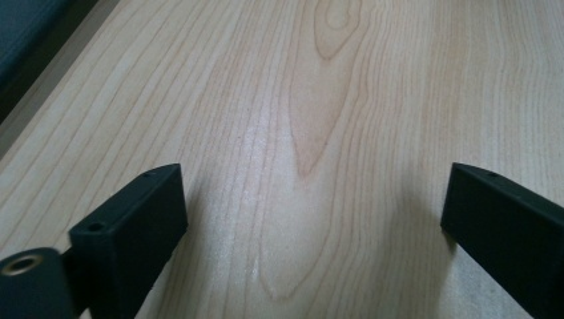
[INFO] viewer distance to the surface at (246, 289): 8 cm
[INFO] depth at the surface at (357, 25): 13 cm
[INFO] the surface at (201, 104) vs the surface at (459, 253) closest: the surface at (459, 253)
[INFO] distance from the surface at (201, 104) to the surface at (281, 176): 4 cm
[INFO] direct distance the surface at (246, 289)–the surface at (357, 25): 12 cm
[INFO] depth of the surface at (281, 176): 10 cm
